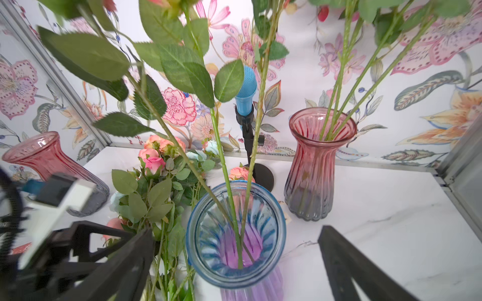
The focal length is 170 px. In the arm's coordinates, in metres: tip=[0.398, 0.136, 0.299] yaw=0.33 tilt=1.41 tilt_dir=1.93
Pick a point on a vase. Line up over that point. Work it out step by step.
Vase: at (253, 283)
Going straight down, the gripper lands at: (248, 283)
Gap right in the picture ≈ 0.003 m
Gap up in the picture ≈ 0.000 m
Picture right, in the arm's axes = (cos(yaw), sin(yaw)) = (cos(0.33), sin(0.33)) = (0.946, 0.324)
Picture up, in the arm's axes = (-sin(yaw), cos(yaw)) = (-0.324, 0.946)
Move = gap right · picture right + gap up · picture up = 0.003 · (0.946, 0.324) + 0.000 · (-0.324, 0.946) = (0.003, 0.001) m
Target = tip + move = (0.398, 0.136) + (0.003, 0.001) = (0.401, 0.137) m
Length of the move = √(0.003² + 0.001²) = 0.003 m
Lined up already (within 0.02 m)? 0.003 < 0.02, so yes
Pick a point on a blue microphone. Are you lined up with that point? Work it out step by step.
Blue microphone: at (245, 95)
Going straight down, the gripper lands at: (248, 283)
Gap right in the picture ≈ 0.012 m
Gap up in the picture ≈ 0.232 m
Picture right, in the arm's axes = (cos(yaw), sin(yaw)) = (cos(0.33), sin(0.33)) = (0.946, 0.324)
Picture up, in the arm's axes = (-sin(yaw), cos(yaw)) = (-0.324, 0.946)
Move = gap right · picture right + gap up · picture up = 0.012 · (0.946, 0.324) + 0.232 · (-0.324, 0.946) = (-0.064, 0.223) m
Target = tip + move = (0.398, 0.136) + (-0.064, 0.223) = (0.334, 0.359) m
Length of the move = √((-0.064)² + 0.223²) = 0.232 m
Lined up (within 0.02 m)? 0.232 ≥ 0.02, so no
